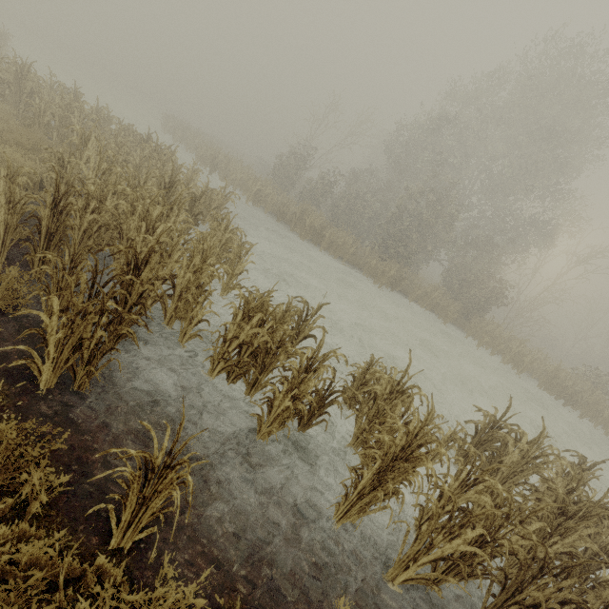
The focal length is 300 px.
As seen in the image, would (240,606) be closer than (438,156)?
Yes

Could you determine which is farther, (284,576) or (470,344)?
(470,344)

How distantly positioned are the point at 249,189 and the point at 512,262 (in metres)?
20.4

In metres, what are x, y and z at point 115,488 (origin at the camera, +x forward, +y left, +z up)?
(3.06, 1.90, -1.85)

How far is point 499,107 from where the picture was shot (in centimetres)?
2125

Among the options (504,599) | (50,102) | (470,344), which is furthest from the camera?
(470,344)

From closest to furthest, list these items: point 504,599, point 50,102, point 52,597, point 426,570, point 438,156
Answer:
point 52,597, point 504,599, point 426,570, point 50,102, point 438,156

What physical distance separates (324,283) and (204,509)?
11.3 metres

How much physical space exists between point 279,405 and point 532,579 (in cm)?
346

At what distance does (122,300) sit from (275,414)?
102 inches

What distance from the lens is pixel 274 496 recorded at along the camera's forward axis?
12.8 ft

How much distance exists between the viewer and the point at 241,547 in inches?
126

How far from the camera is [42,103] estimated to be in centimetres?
971

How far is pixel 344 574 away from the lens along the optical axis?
354cm

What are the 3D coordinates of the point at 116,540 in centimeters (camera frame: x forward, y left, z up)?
(260, 161, -201)

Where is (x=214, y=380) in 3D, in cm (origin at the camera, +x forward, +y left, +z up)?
(515, 152, -128)

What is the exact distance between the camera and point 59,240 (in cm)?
462

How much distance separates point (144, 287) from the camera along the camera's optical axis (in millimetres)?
3896

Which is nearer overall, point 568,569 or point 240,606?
point 240,606

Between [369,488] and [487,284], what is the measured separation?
21809mm

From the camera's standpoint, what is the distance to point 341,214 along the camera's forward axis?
25500 mm

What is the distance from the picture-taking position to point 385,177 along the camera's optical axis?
1131 inches
